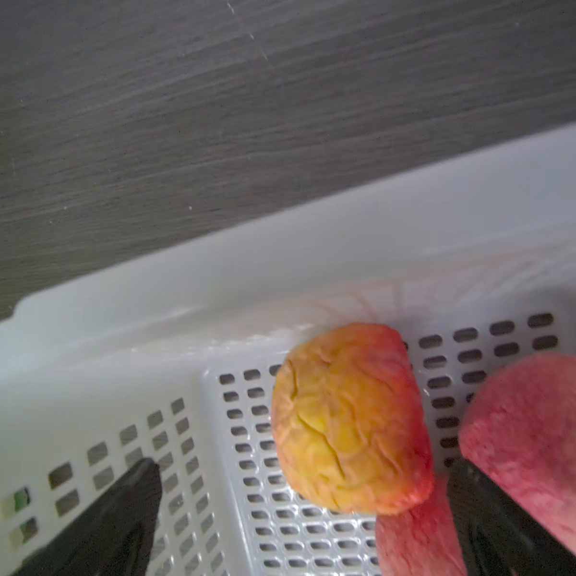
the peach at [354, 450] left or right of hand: Right.
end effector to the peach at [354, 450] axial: 1 centimeter.
